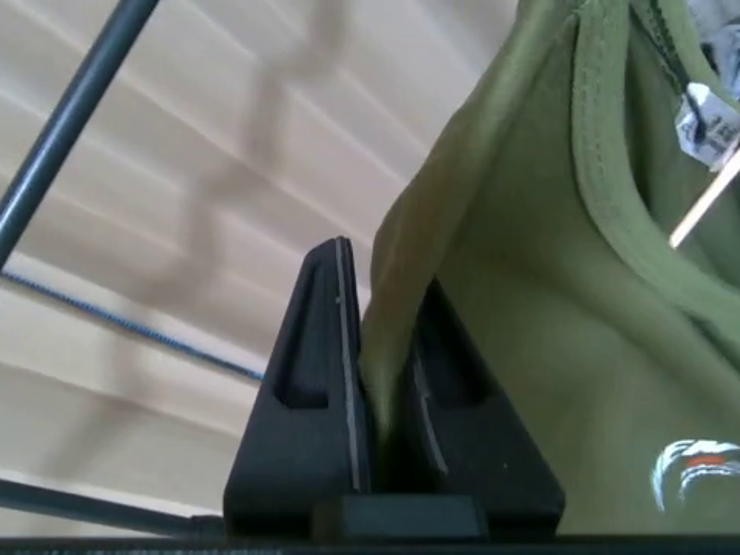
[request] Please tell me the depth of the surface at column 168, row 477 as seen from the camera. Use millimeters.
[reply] 720
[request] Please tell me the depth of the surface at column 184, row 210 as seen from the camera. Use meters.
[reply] 0.63
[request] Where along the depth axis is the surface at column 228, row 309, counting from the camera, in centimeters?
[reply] 73
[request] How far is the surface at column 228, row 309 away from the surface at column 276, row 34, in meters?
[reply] 0.39
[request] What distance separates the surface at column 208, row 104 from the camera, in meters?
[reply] 0.64
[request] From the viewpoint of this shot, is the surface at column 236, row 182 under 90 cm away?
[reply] Yes
